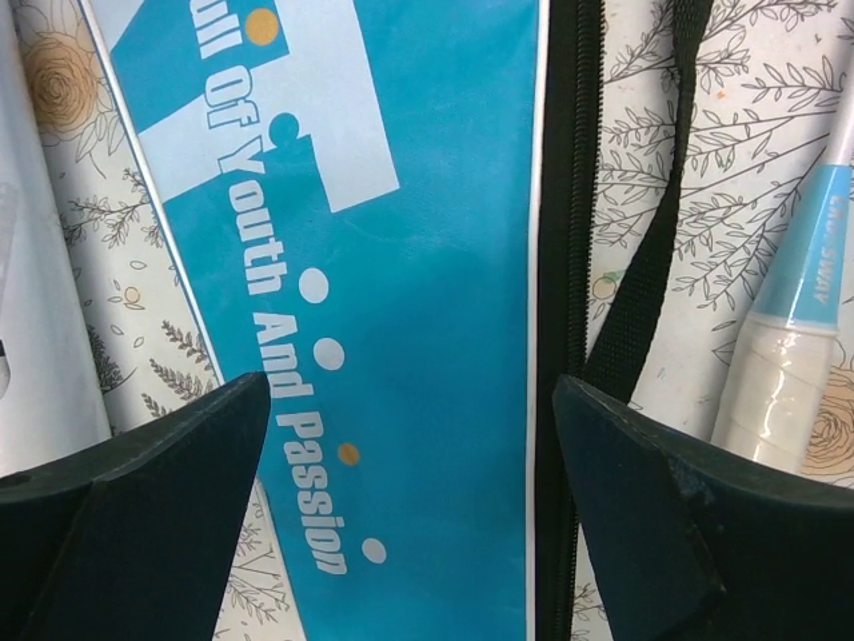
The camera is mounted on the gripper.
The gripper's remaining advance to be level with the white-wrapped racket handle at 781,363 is 0.011 m.
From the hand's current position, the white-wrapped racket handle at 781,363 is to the right.
